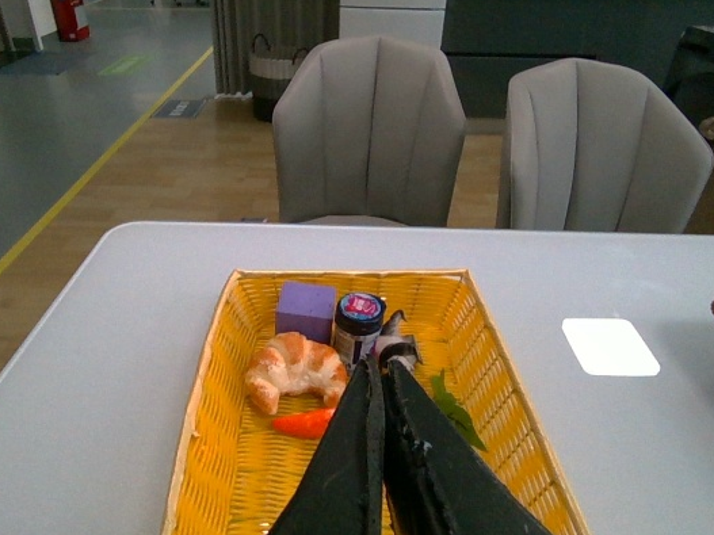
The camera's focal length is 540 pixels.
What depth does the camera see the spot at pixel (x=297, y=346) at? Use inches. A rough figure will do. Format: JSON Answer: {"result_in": 20}
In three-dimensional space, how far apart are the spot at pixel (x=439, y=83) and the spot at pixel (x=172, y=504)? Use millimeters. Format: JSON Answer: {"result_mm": 1037}
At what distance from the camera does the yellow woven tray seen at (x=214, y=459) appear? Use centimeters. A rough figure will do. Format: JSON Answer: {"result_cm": 42}
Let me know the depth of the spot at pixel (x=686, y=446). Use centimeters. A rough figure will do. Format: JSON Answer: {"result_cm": 52}
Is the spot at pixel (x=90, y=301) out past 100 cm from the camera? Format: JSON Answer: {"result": false}
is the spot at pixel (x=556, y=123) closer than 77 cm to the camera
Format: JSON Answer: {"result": false}
